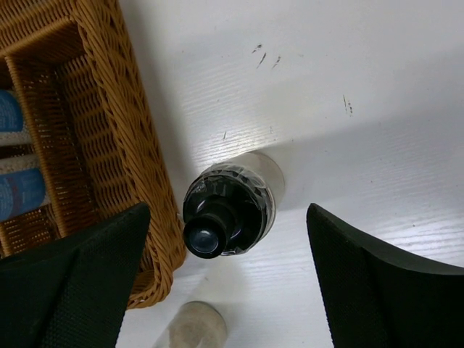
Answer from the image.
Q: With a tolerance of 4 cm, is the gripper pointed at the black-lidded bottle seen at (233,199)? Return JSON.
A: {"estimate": true}
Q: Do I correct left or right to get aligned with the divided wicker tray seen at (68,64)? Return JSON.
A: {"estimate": "left"}
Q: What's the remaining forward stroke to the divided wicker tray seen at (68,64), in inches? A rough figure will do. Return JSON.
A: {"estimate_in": 8}
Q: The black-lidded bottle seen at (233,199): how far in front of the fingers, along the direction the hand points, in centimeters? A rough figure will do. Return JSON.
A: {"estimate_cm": 2}
